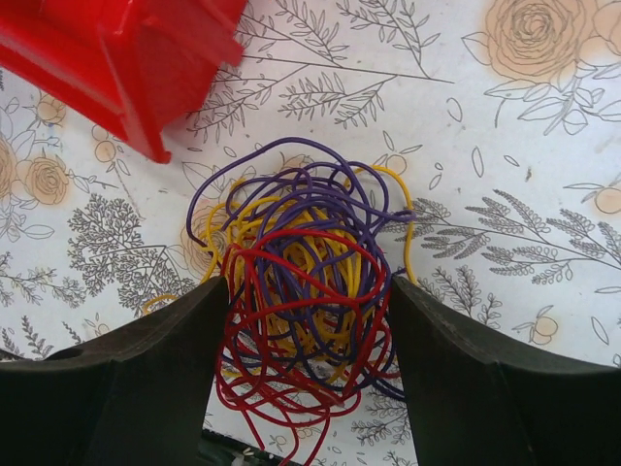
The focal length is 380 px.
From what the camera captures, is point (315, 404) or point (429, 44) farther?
point (315, 404)

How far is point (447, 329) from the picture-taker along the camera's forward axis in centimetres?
9.1

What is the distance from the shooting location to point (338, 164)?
0.18 metres

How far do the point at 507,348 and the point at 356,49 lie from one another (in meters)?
0.14

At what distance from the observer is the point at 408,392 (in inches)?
4.67

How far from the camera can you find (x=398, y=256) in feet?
0.59

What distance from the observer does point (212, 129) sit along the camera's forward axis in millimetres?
187

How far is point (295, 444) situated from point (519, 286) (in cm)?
14.1

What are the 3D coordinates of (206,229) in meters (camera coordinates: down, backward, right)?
(-0.004, -0.196, -0.054)

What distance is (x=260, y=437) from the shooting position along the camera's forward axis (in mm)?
210

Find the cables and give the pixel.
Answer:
(306,292)

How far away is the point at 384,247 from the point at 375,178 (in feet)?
0.11

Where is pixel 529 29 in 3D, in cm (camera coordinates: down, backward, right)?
(-8.4, -15.3, 8.9)

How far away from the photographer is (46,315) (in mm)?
228

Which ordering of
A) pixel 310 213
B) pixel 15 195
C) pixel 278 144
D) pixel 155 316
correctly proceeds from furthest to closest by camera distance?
pixel 15 195 → pixel 278 144 → pixel 310 213 → pixel 155 316

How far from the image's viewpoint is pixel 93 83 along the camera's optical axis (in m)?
0.14

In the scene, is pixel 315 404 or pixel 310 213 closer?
pixel 310 213

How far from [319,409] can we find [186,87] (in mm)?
163
